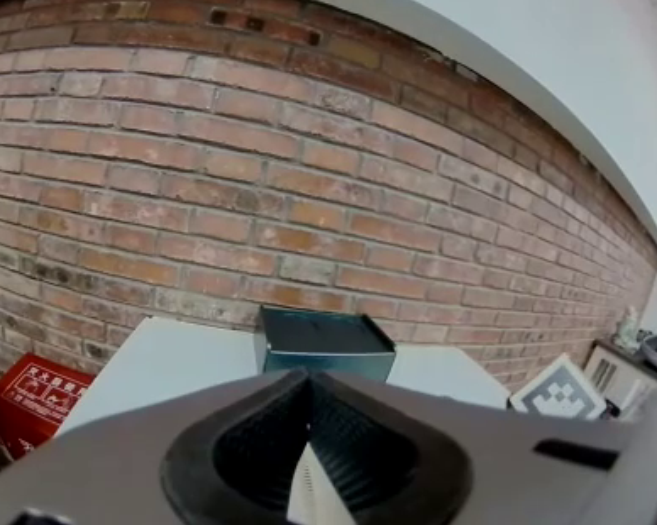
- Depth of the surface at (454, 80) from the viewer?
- Close to 19.2 inches.
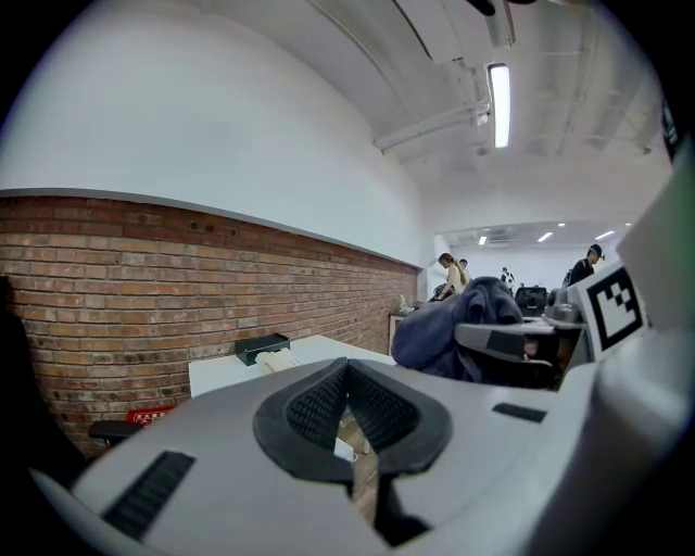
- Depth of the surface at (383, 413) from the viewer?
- Close to 2.7 inches.
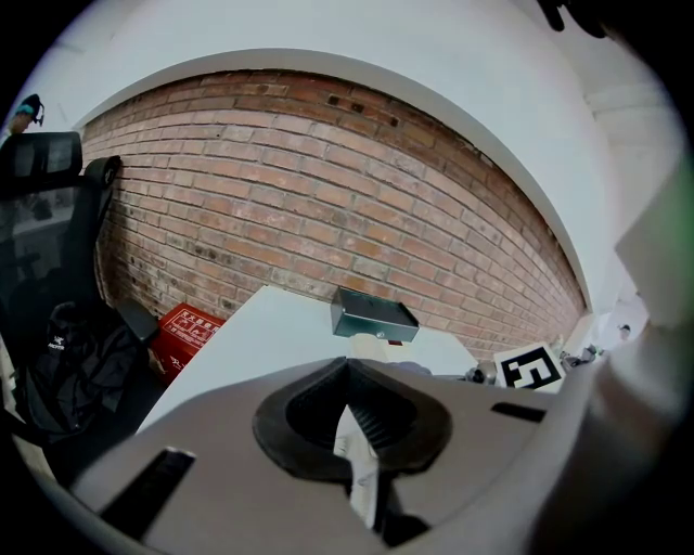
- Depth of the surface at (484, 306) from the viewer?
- Close to 24.1 inches.
